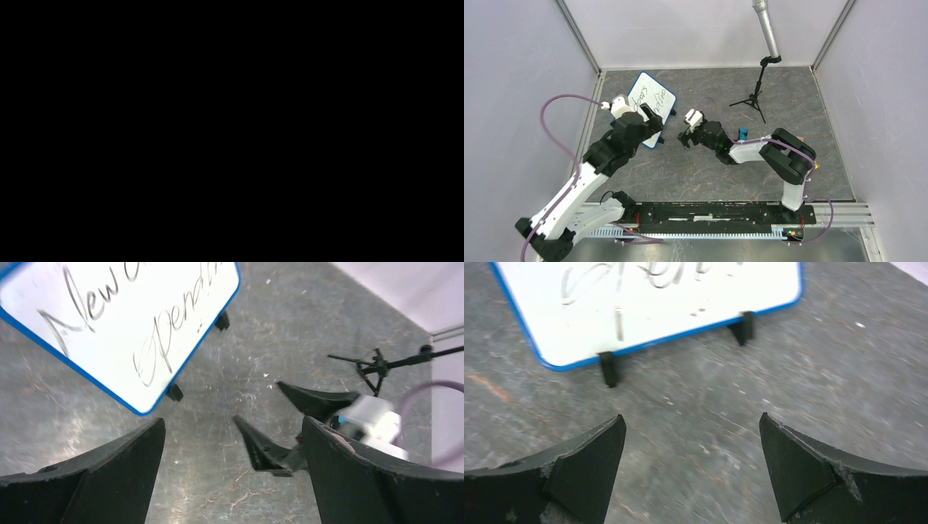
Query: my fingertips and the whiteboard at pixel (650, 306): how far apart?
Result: 5.5 in
